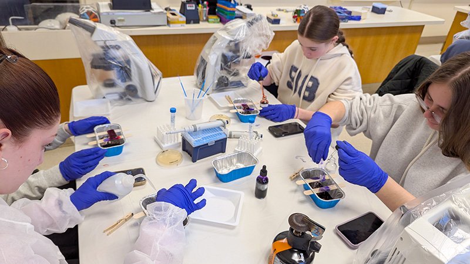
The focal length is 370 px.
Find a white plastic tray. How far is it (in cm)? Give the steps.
Location: (220, 206)
Endpoints: (191, 213), (242, 202)
Apparent size = √((242 - 191)² + (213 - 202)²) = 52 px
Physical size ≈ 14.4 cm
Depth = focal length · physical size / apparent size = 370 · 14.4 / 52 = 102.5 cm
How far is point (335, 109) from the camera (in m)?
1.393
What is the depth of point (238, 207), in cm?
99.8
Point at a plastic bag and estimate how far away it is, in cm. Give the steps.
Location: (114, 63)
Endpoints: (70, 19), (153, 100)
Apparent size = √((153 - 70)² + (100 - 19)²) = 116 px
Physical size ≈ 43.6 cm
Depth = focal length · physical size / apparent size = 370 · 43.6 / 116 = 139.1 cm
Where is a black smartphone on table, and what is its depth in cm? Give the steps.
Location: (358, 229)
Endpoints: (341, 237), (380, 218)
Apparent size = √((380 - 341)² + (237 - 218)²) = 43 px
Physical size ≈ 11.3 cm
Depth = focal length · physical size / apparent size = 370 · 11.3 / 43 = 97.2 cm
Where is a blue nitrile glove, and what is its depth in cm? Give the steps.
Location: (359, 168)
Endpoints: (336, 143), (381, 187)
Apparent size = √((381 - 336)² + (187 - 143)²) = 63 px
Physical size ≈ 17.8 cm
Depth = focal length · physical size / apparent size = 370 · 17.8 / 63 = 104.5 cm
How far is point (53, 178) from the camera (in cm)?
109.6
